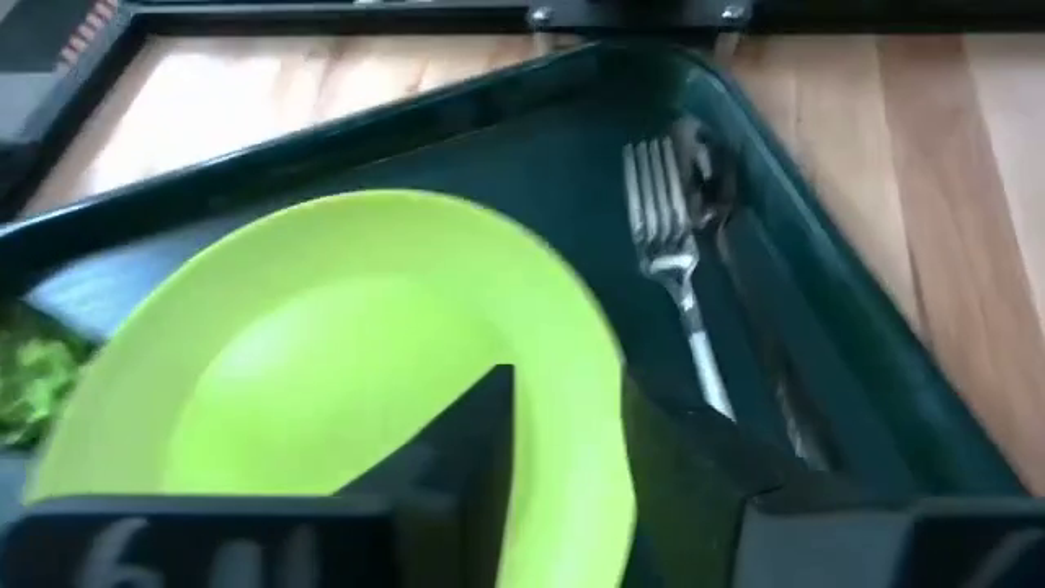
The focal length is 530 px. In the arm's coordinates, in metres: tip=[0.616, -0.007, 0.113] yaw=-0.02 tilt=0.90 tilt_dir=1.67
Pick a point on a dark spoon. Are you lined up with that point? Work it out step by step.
Dark spoon: pixel (755, 311)
Going straight down, the gripper lands at: (593, 477)
Offset right in the picture ≈ 0.072 m
Offset up in the picture ≈ 0.070 m
Picture right, in the arm's axes = (cos(yaw), sin(yaw)) = (cos(-0.02), sin(-0.02)) = (1.000, -0.020)
Picture up, in the arm's axes = (-sin(yaw), cos(yaw)) = (0.020, 1.000)
Move = offset right × picture right + offset up × picture up = 0.072 × (1.000, -0.020) + 0.070 × (0.020, 1.000) = (0.073, 0.069) m
Target = tip + move = (0.616, -0.007) + (0.073, 0.069) = (0.689, 0.062) m
Distance to move = √(0.073² + 0.069²) = 0.100 m
Lined up (within 0.02 m)? 0.100 ≥ 0.02, so no
